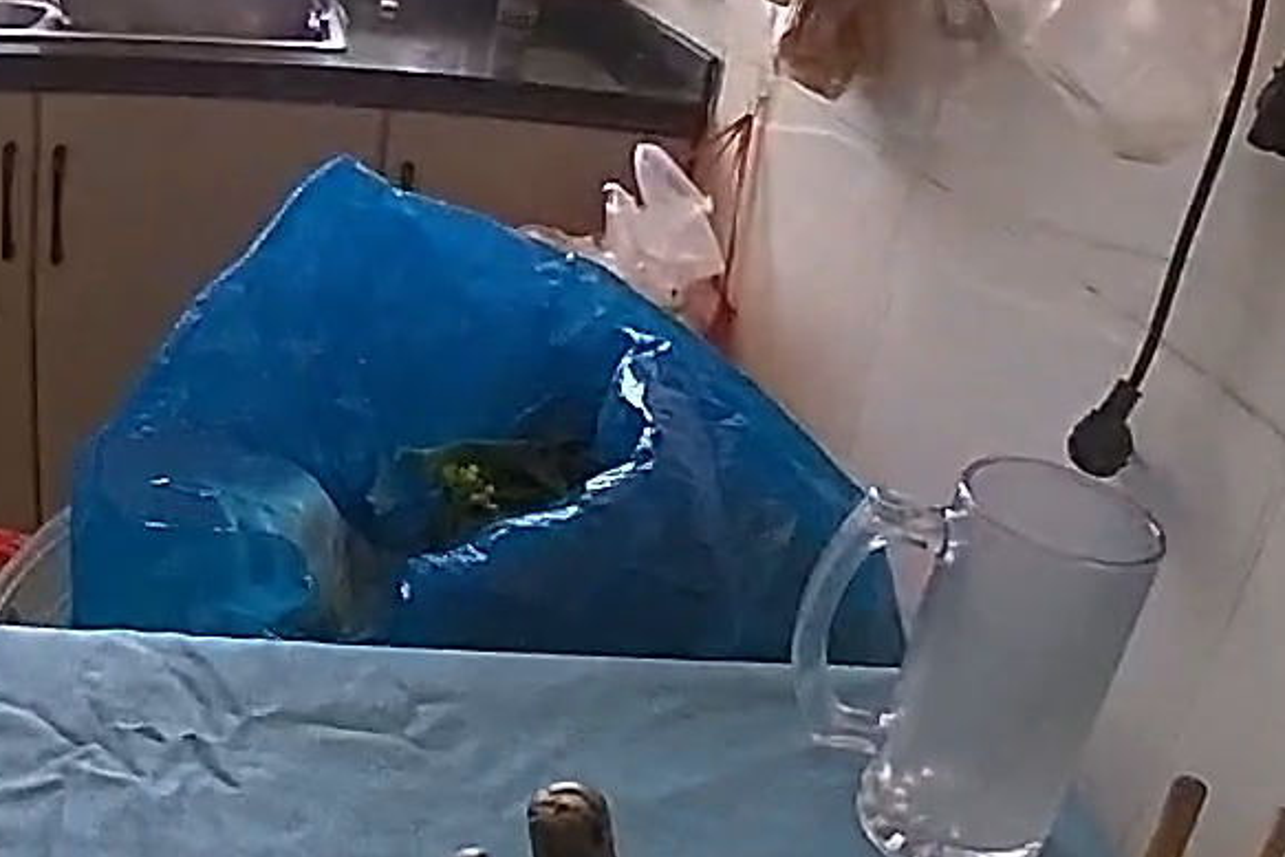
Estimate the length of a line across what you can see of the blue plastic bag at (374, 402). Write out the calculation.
Physical size ≈ 38.9 cm
Edges: (134, 390), (797, 425)
Size in the image = √((797 − 134)² + (425 − 390)²) = 664 px
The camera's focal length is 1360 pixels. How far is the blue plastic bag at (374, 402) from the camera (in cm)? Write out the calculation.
Depth = focal length × physical size ÷ size in the image = 1360 × 38.9 ÷ 664 = 79.7 cm
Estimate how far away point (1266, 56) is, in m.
0.573
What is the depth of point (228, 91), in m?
1.301
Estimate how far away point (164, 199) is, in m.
1.339
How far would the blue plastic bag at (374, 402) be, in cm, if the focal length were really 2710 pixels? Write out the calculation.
Depth = focal length × physical size ÷ size in the image = 2710 × 38.9 ÷ 664 = 158.8 cm
